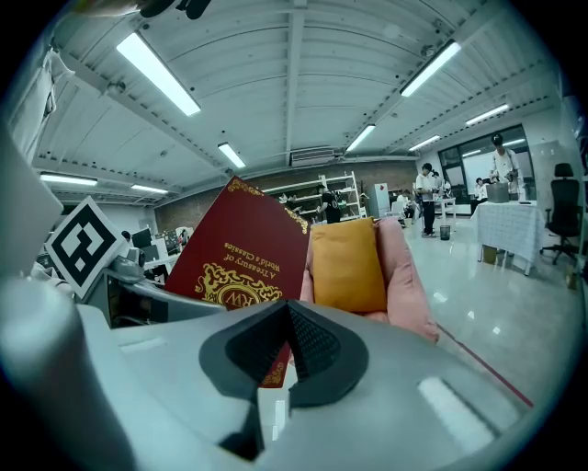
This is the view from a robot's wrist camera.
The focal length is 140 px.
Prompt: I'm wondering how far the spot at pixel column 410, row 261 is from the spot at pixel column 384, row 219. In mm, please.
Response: Around 336 mm.

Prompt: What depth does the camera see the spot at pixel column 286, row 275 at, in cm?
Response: Around 20.1 cm.

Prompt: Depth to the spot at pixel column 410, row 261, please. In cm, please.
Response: Around 52.6 cm.

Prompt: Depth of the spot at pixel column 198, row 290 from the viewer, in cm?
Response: Around 13.2 cm.

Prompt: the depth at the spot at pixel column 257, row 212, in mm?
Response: Around 210 mm.

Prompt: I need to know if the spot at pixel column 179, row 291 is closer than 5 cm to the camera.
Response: No.

